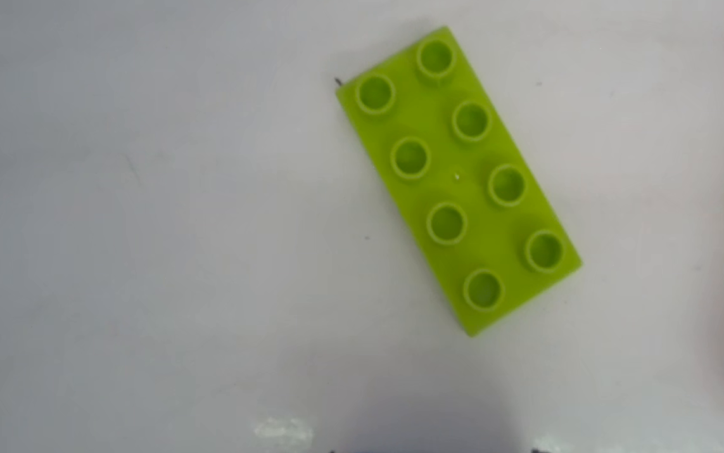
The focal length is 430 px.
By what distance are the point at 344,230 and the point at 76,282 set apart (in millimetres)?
67

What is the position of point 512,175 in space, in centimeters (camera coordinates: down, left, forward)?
(-1.1, -3.5, 9.4)

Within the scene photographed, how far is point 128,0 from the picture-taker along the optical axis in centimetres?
12.5

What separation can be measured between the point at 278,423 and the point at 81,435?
0.047 meters

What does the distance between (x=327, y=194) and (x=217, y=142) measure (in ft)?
0.101

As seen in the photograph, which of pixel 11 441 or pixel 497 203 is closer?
pixel 497 203

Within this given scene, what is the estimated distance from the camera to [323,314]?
10.8cm

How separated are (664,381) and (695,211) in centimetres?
4.1

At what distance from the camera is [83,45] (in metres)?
0.125

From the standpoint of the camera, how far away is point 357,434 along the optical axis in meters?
0.104

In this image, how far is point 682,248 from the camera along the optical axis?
0.096 meters

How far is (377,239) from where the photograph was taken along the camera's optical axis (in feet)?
0.356

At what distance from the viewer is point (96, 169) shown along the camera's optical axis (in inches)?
4.75

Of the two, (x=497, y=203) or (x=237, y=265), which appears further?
(x=237, y=265)

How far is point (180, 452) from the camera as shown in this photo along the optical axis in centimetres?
11.0

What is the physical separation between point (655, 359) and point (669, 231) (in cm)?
3.1

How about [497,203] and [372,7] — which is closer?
[497,203]

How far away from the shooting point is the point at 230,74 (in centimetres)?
11.9

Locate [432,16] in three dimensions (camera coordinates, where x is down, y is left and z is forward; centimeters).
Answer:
(-5.2, -2.0, 11.3)

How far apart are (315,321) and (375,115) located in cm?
4.9

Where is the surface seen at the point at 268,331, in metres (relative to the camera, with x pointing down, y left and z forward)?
(0.024, 0.022, 0.110)
